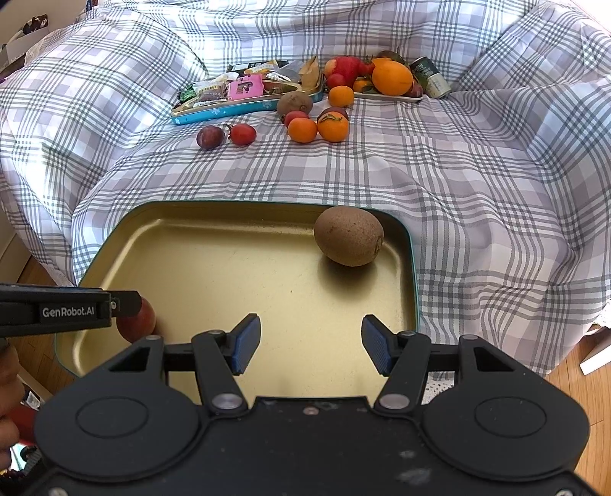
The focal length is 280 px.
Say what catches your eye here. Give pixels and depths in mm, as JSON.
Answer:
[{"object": "white plate", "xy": [386, 97], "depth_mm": 450}, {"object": "can", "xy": [430, 76], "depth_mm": 469}]

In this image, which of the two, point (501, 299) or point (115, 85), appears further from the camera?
point (115, 85)

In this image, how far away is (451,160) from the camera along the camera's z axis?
317mm

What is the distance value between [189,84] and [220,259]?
54.0 cm

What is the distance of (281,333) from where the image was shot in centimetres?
22.0

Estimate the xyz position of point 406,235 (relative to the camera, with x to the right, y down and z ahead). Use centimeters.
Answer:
(8.0, -1.4, 23.6)

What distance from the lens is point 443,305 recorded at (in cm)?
24.4

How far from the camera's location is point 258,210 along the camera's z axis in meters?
0.28

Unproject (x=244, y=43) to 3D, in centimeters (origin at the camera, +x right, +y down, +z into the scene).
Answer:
(-16.3, -49.8, 53.4)

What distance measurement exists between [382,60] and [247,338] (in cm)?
54.7

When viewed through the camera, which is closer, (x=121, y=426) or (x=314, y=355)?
(x=121, y=426)

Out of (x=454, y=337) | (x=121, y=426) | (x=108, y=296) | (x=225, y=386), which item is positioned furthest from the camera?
(x=454, y=337)

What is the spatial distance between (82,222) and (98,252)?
13.9 centimetres

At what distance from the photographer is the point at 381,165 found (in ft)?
1.02

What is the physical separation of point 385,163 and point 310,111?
184mm

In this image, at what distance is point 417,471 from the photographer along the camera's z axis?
3.6 centimetres

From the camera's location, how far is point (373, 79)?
0.43 metres

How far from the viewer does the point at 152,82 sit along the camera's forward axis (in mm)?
467
